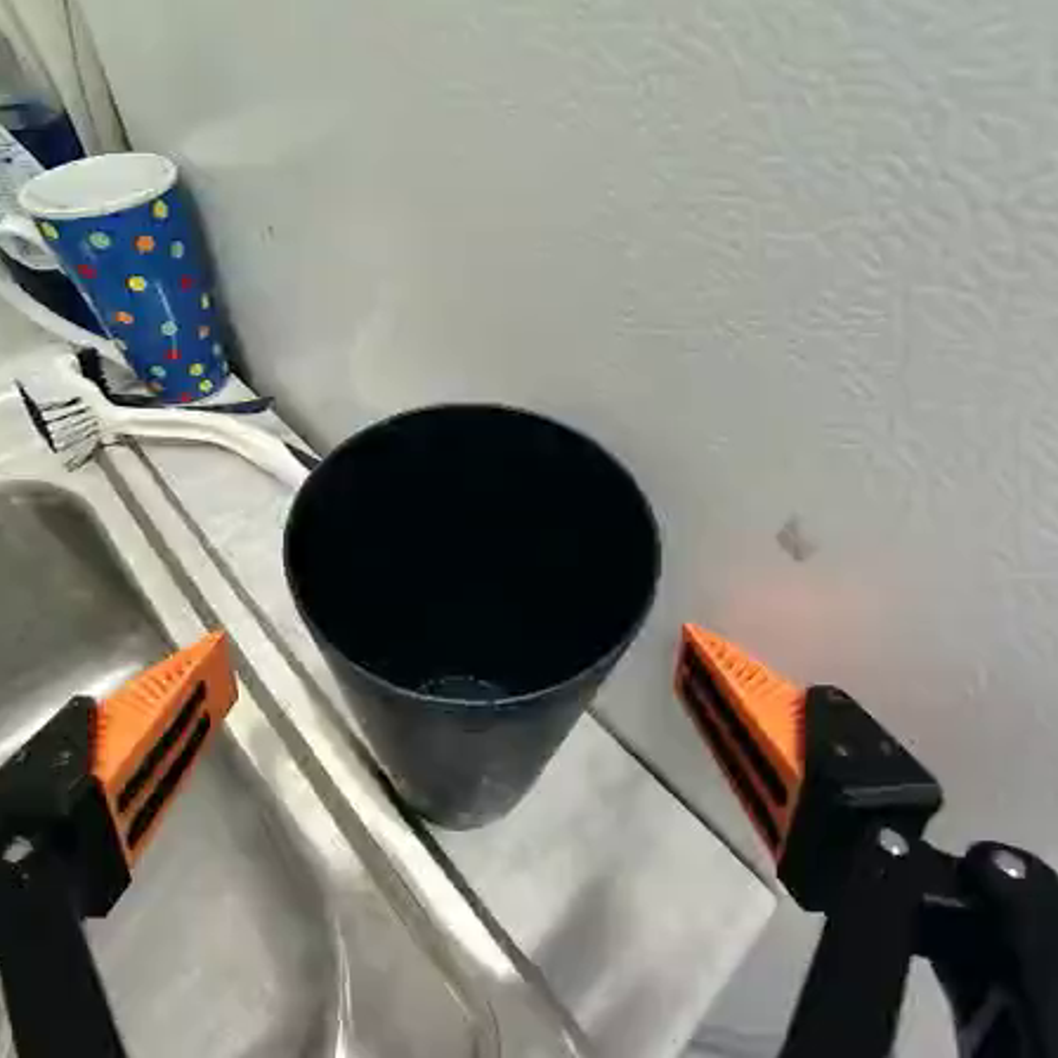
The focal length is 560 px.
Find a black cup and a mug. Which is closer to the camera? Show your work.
Black cup: at (471, 549), depth: about 19.5 cm
Mug: at (105, 218), depth: about 30.7 cm
Depths: 19.5 < 30.7
Closer: black cup
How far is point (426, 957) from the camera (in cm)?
21.4
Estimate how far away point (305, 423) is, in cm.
39.6
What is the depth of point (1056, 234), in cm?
7.8
